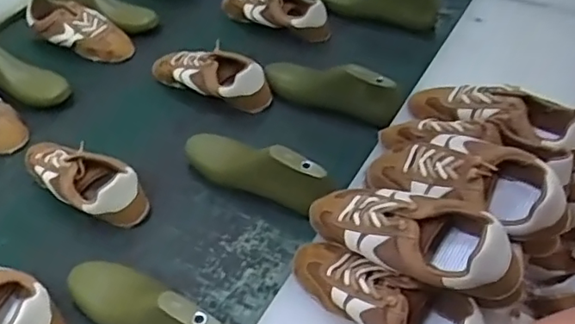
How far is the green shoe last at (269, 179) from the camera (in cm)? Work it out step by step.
Opposite edges: (186, 140), (330, 192)
Actual size across the line of sight: about 22.1 cm
Size in the image = sqrt((330 - 186)^2 + (192 - 140)^2) = 153 px
Focal length: about 590 px
Depth = focal length * actual size / size in the image = 590 * 22.1 / 153 = 85.2 cm
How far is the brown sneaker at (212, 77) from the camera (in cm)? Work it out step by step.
Opposite edges: (155, 61), (271, 99)
Actual size across the line of sight: about 21.6 cm
Size in the image = sqrt((271 - 155)^2 + (99 - 61)^2) = 122 px
Depth = focal length * actual size / size in the image = 590 * 21.6 / 122 = 104.5 cm
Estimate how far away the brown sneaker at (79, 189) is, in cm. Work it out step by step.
Opposite edges: (27, 150), (150, 210)
Actual size across the line of sight: about 20.2 cm
Size in the image = sqrt((150 - 27)^2 + (210 - 150)^2) = 137 px
Depth = focal length * actual size / size in the image = 590 * 20.2 / 137 = 87.0 cm
